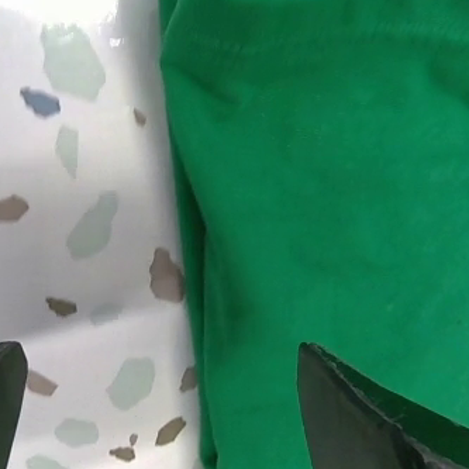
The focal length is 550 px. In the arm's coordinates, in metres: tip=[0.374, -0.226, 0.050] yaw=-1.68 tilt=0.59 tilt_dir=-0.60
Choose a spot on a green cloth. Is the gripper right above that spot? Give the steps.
Green cloth: at (397, 95)
Going straight down, the gripper lands at: (129, 300)
Gap right in the image ≈ 0.083 m
Gap up in the image ≈ 0.066 m
Image right, in the arm's axes = (cos(yaw), sin(yaw)) = (cos(-1.68), sin(-1.68)) = (-0.109, -0.994)
Image up, in the arm's axes = (-sin(yaw), cos(yaw)) = (0.994, -0.109)
Move = gap right × image right + gap up × image up = 0.083 × (-0.109, -0.994) + 0.066 × (0.994, -0.109) = (0.057, -0.090) m
New position = tip + move = (0.374, -0.226) + (0.057, -0.090) = (0.431, -0.316) m
Distance to move = √(0.057² + (-0.090)²) = 0.107 m
Lined up (within 0.02 m)? 0.107 ≥ 0.02, so no
